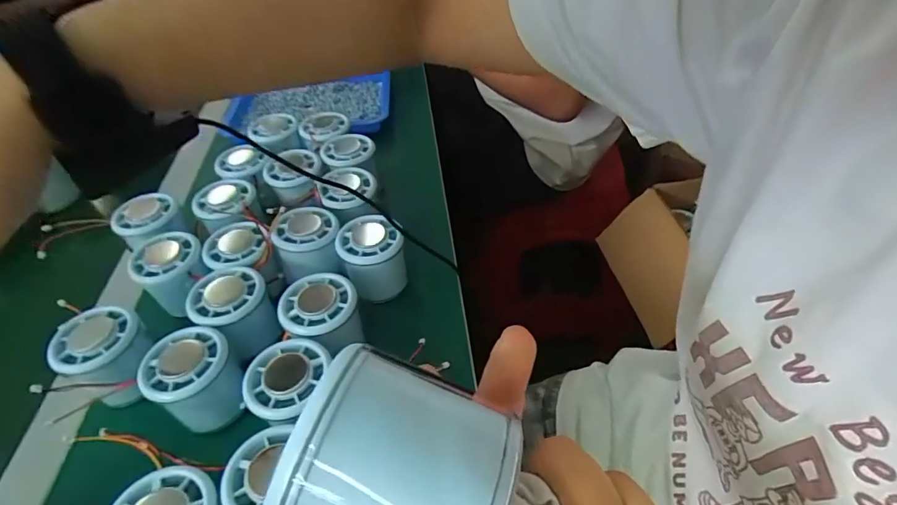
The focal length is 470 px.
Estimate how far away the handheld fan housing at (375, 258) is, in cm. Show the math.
Edge pixels: (372, 214), (372, 302)
True size ≈ 7.8 cm
Size in the image = 302 - 214 = 88 px
Depth = focal length · true size / size in the image = 470 · 7.8 / 88 = 41.7 cm
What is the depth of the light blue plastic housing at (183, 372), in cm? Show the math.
Edge pixels: (136, 379), (242, 379)
True size ≈ 7.6 cm
Size in the image = 242 - 136 = 106 px
Depth = focal length · true size / size in the image = 470 · 7.6 / 106 = 33.7 cm
